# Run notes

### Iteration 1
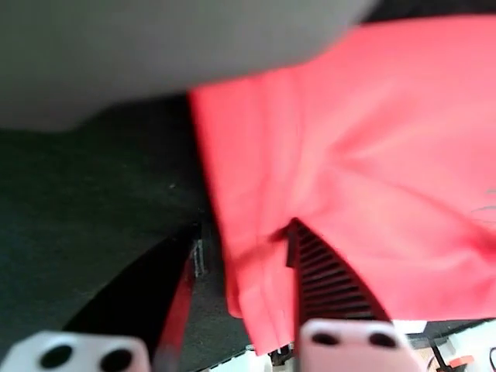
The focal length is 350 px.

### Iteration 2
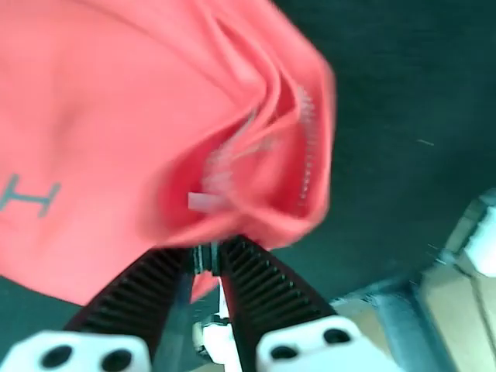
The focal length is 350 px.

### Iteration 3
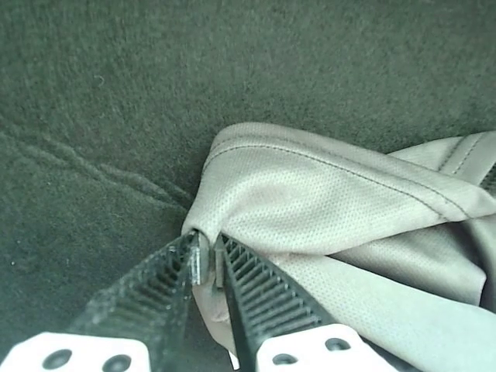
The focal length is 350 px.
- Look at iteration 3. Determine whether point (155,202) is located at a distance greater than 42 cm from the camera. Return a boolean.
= False
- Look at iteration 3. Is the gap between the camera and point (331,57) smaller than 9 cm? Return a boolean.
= False
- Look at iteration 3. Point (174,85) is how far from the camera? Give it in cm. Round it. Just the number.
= 20
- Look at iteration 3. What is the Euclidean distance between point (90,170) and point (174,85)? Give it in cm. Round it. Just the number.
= 7
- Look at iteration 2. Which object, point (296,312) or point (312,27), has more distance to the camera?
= point (312,27)
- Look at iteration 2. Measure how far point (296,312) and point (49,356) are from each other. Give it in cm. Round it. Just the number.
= 5
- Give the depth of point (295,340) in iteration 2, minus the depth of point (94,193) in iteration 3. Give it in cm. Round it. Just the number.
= -13
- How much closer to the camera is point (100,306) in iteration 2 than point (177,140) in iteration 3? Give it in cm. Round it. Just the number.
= 12
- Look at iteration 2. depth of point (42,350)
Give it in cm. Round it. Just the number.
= 7
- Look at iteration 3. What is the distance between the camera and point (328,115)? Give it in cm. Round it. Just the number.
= 20
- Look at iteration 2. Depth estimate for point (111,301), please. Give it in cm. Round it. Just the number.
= 9
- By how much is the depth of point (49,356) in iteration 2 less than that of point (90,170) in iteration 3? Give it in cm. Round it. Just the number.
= 14
